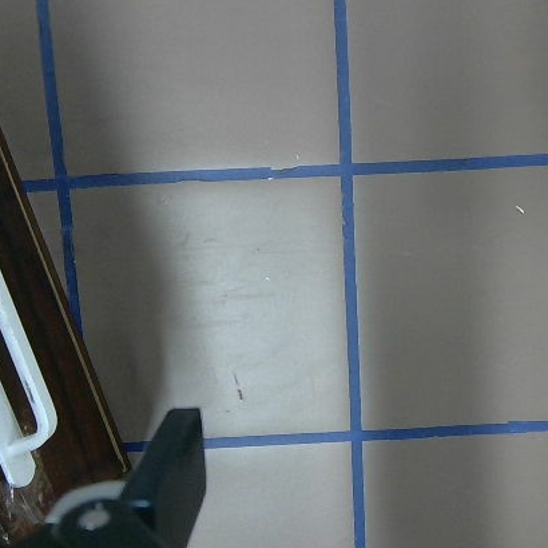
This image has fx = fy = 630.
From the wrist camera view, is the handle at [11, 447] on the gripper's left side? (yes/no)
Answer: yes
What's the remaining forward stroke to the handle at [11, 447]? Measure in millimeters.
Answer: 189
